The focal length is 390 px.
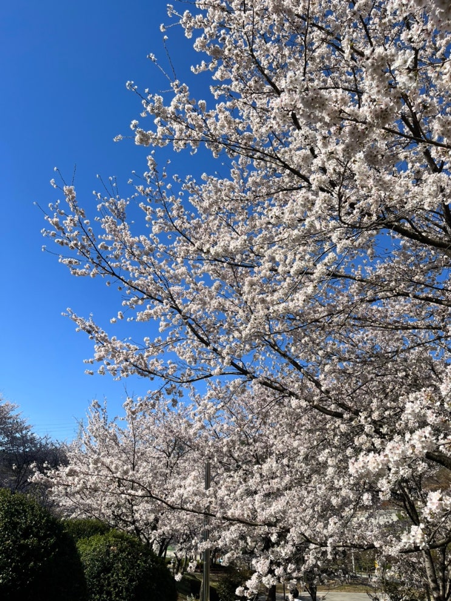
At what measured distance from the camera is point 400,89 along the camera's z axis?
2068 mm

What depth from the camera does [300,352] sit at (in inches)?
215

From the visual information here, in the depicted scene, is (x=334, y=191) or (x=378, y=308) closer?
(x=334, y=191)

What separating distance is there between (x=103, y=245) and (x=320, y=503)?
5.53 metres

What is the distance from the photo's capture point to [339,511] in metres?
7.06

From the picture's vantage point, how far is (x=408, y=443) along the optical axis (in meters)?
2.56

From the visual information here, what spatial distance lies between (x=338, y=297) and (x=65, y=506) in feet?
58.4

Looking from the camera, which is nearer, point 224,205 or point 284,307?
point 284,307

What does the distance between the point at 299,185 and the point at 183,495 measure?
485cm

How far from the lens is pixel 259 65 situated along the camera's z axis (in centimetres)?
404

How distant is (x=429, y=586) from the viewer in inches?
284

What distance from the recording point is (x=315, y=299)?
5.46 metres

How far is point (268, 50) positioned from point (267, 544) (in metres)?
10.0

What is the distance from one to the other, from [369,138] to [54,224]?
4.89m

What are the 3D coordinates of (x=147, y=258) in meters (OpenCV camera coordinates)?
(-1.21, -0.66, 6.07)

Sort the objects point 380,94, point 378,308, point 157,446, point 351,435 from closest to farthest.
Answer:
point 380,94
point 351,435
point 378,308
point 157,446

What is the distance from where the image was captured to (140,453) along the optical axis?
14188 mm

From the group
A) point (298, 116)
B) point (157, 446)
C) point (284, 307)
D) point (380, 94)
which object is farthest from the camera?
point (157, 446)

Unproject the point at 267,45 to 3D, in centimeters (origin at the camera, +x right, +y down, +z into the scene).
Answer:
(48, -290, 446)

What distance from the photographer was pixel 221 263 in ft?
18.3

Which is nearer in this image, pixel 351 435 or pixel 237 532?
pixel 351 435

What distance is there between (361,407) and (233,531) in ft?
12.3

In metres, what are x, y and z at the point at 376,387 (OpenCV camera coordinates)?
(2.28, 1.32, 5.91)
